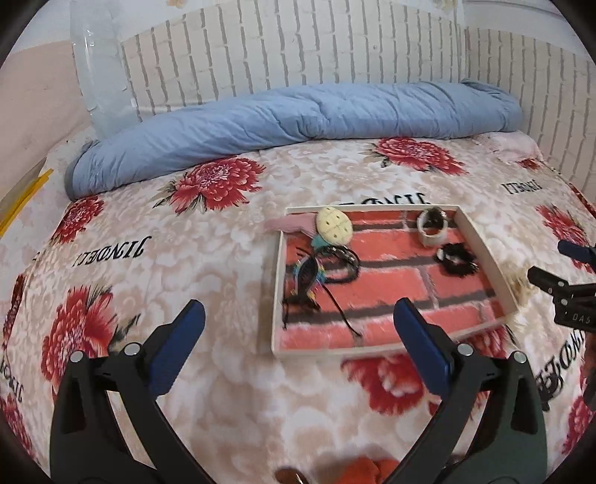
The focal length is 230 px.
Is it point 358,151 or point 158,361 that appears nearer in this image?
point 158,361

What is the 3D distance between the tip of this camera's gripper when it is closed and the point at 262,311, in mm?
164

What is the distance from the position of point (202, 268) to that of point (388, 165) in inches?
19.29

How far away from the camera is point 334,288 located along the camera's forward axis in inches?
11.65

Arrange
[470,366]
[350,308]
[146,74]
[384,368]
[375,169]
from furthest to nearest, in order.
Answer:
[146,74] → [375,169] → [350,308] → [384,368] → [470,366]

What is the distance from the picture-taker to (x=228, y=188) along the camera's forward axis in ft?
1.671

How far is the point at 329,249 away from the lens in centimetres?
32.8

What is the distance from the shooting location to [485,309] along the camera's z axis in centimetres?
23.5

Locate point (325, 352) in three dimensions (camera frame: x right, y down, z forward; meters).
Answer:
(0.027, 0.112, 0.204)

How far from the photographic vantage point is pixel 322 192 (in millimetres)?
462

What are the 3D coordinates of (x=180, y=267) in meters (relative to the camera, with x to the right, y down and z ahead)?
(-0.193, 0.050, 0.342)

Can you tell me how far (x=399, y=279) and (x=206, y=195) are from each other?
43.0 centimetres

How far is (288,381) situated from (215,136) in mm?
635

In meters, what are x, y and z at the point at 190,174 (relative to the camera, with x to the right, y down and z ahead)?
(-0.314, -0.183, 0.603)

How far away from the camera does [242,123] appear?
0.602 metres

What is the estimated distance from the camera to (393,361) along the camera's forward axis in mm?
216

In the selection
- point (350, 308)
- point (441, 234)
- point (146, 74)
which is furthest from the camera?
point (146, 74)

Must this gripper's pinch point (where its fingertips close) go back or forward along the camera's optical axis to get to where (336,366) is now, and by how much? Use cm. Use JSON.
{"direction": "forward", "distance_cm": 9.0}

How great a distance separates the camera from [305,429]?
17.2cm

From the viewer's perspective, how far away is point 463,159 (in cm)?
56.3

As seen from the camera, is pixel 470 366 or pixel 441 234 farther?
pixel 441 234

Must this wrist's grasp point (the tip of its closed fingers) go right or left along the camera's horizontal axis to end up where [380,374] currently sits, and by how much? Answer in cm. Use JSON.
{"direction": "right", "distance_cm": 9.0}

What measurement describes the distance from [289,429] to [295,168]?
0.525 meters

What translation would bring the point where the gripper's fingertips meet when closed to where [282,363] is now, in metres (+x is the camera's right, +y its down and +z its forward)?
(-0.016, 0.106, 0.097)

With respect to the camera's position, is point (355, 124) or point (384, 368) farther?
point (355, 124)

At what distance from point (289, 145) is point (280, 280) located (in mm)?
505

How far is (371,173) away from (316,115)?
0.881 ft
